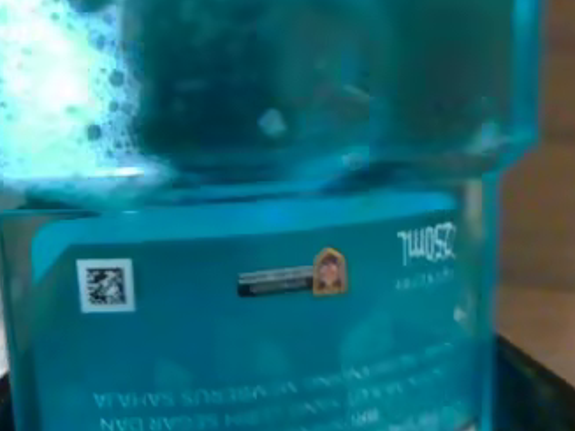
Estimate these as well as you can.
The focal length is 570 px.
<question>Find the depth of the bottle at column 241, row 206. I need it in mm. Digits only.</question>
<answer>61</answer>
<question>Does the spot at pixel column 538, row 145 lie farther from the camera than the spot at pixel column 342, row 250? Yes or no?</question>
<answer>Yes</answer>
<question>At what distance from the camera does the spot at pixel column 143, row 314 appear in mm? Digits only.</question>
<answer>60</answer>
